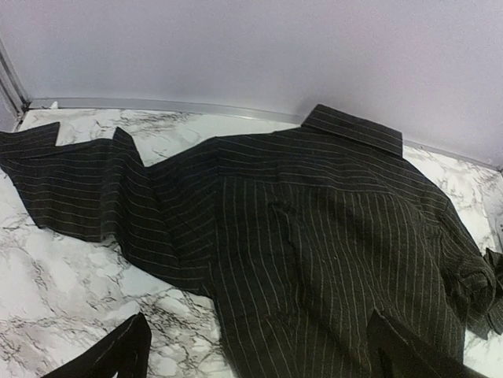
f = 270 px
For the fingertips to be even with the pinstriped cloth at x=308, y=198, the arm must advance 23.9 cm.
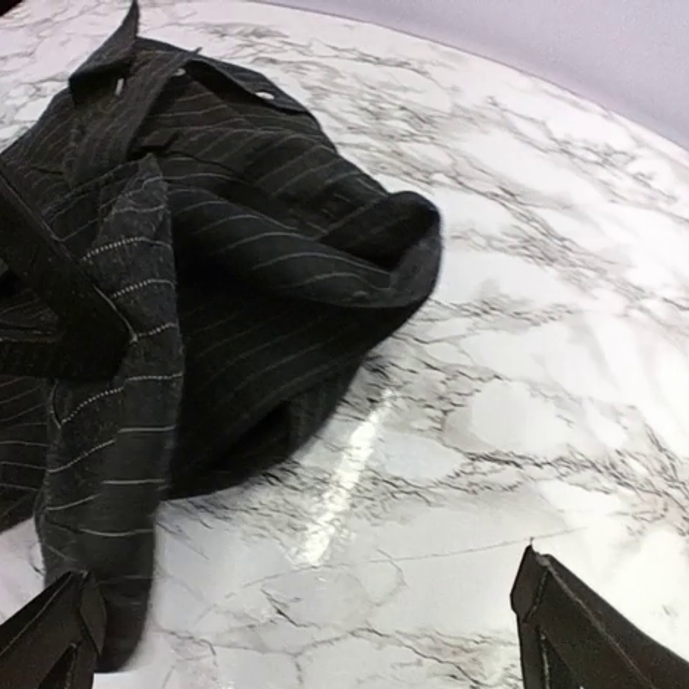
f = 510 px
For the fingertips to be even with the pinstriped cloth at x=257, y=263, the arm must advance 14.0 cm.
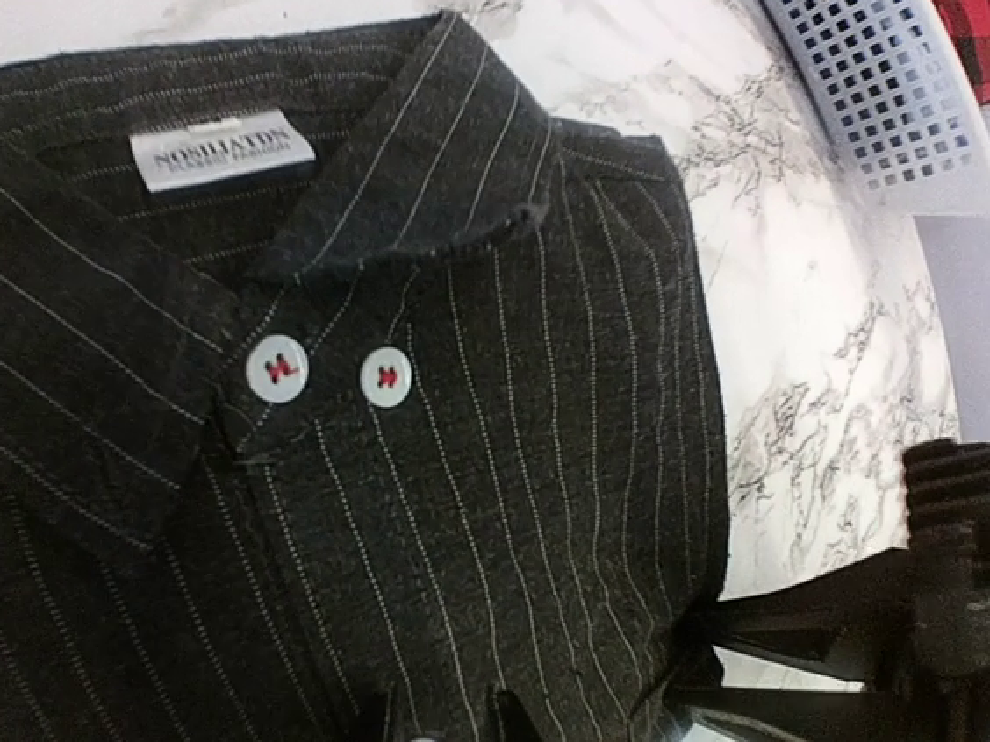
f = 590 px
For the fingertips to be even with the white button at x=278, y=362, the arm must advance 3.5 cm.
